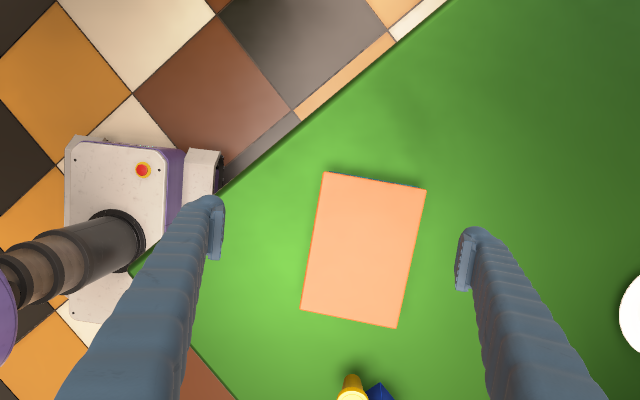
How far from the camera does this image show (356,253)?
1.599ft

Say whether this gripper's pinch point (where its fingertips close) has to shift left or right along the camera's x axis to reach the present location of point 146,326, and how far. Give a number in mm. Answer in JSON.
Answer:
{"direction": "left", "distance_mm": 64}

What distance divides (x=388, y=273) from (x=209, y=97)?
0.987m

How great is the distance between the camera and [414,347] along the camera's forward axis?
54.1 centimetres

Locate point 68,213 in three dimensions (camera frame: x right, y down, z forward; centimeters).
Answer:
(-84.0, 4.5, 119.1)

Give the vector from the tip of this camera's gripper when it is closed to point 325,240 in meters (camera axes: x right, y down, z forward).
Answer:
(-0.008, 0.024, 0.187)

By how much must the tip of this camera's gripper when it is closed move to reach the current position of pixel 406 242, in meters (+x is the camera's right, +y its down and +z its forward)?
(0.100, 0.025, 0.179)

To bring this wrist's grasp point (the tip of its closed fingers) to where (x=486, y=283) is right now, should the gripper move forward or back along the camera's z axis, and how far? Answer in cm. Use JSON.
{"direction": "back", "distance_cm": 11.5}

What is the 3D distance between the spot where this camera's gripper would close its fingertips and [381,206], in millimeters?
189

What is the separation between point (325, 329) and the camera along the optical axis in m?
0.548

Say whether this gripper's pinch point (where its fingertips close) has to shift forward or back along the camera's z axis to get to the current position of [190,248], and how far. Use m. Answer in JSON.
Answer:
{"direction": "back", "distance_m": 0.127}

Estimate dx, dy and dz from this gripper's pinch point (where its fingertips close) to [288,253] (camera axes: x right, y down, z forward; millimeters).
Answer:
(-63, 49, 235)

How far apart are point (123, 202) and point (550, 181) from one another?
1.062 m

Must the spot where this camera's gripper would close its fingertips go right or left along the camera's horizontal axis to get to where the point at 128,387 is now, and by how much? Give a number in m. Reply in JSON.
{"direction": "left", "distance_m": 0.057}

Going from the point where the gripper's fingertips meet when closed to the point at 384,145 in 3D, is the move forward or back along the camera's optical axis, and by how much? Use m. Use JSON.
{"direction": "forward", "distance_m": 0.203}

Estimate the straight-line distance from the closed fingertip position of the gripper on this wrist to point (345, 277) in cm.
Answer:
20.8

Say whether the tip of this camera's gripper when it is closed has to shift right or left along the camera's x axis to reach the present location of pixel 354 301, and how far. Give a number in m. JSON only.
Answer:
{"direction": "right", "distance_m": 0.032}

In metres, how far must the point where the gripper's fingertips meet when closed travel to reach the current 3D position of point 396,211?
0.195

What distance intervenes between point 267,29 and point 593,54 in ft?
3.167

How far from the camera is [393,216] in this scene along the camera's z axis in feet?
1.564
